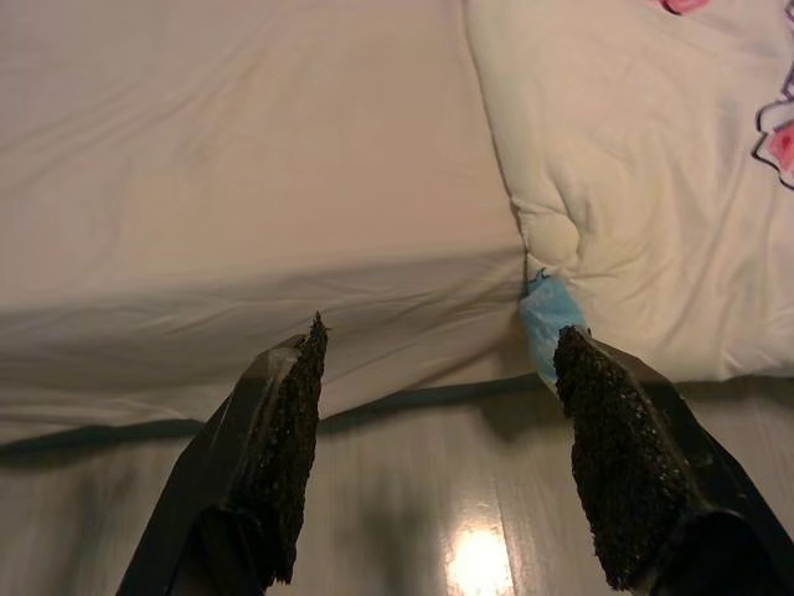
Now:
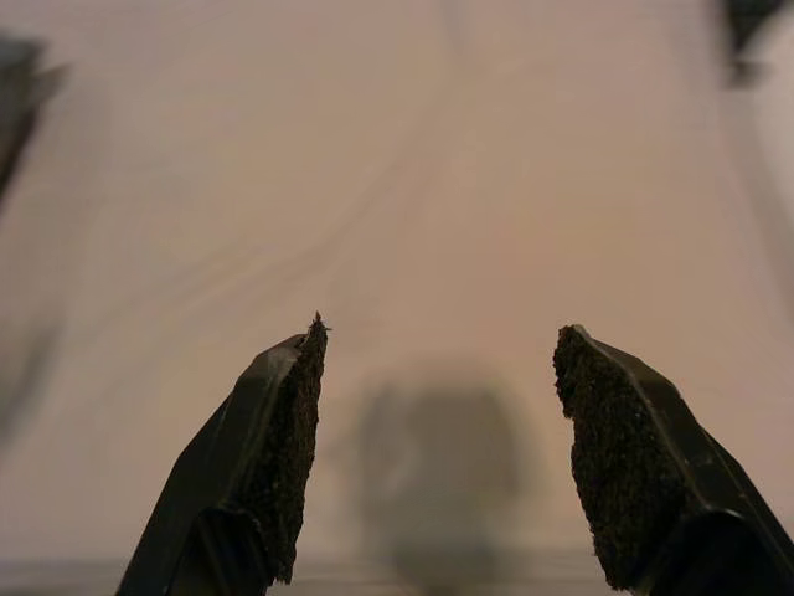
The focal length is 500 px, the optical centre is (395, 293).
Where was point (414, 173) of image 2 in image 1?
[249, 67]
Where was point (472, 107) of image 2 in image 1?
[293, 29]
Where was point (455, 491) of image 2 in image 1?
[254, 240]
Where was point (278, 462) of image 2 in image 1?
on the gripper
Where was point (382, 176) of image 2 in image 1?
[227, 70]
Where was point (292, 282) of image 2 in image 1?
[155, 134]
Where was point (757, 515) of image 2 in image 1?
on the gripper
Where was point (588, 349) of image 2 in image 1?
on the gripper
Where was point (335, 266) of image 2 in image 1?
[187, 123]
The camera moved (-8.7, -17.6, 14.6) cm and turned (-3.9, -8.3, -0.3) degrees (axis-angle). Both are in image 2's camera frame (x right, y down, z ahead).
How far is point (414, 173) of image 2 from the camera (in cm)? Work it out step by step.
Match in image 1: (249, 67)
Lens distortion: small
With the camera's turn undone = (249, 67) rotated by (3.9, 8.3, 0.3) degrees = (323, 32)
Parallax in y = 32 - 173 = -141 px
Pixels from centre = 32 - 293 = -261 px
Depth = (focal length * move down - pixels from centre * move ahead) / parallax = (500 * (-17.6) - (-261) * 14.6) / (-141) = (-8800 - (-3810.6)) / (-141) = -4989.4 / (-141) = 35.4 cm
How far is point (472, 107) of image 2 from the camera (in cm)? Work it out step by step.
Match in image 1: (293, 29)
Lens distortion: small
With the camera's turn undone = (293, 29) rotated by (3.9, 8.3, 0.3) degrees = (366, -11)
Parallax in y = -11 - 107 = -118 px
Pixels from centre = -11 - 293 = -304 px
Depth = (focal length * move down - pixels from centre * move ahead) / parallax = (500 * (-17.6) - (-304) * 14.6) / (-118) = (-8800 - (-4438.4)) / (-118) = -4361.6 / (-118) = 37.0 cm
